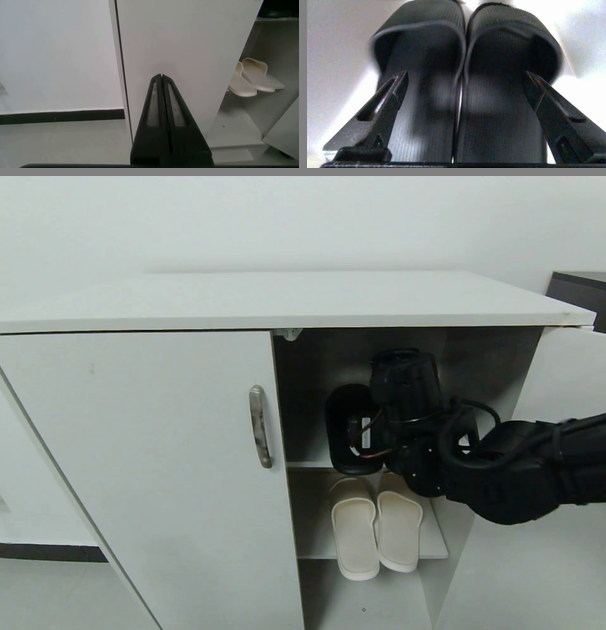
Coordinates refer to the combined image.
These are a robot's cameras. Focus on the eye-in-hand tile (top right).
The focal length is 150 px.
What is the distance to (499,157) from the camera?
0.450 ft

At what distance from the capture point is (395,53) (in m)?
0.176

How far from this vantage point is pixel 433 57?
169mm

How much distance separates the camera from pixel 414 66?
0.547 ft

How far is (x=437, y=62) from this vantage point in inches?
6.65

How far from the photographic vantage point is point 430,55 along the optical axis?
0.552ft
